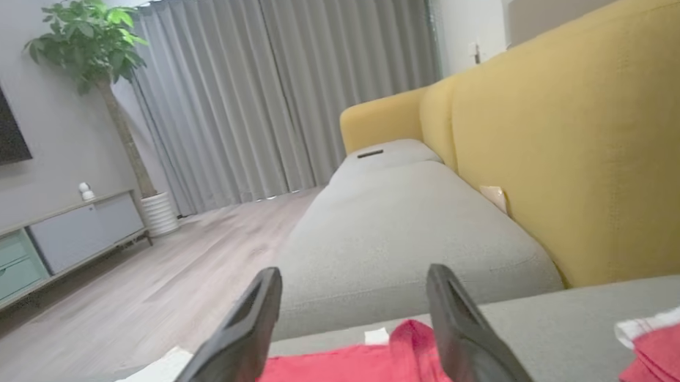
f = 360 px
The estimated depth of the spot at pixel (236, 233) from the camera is 2.7 m.
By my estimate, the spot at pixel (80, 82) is 3.1 m from the camera.
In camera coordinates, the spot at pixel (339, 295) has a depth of 0.6 m.
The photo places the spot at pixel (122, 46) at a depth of 3.1 m.
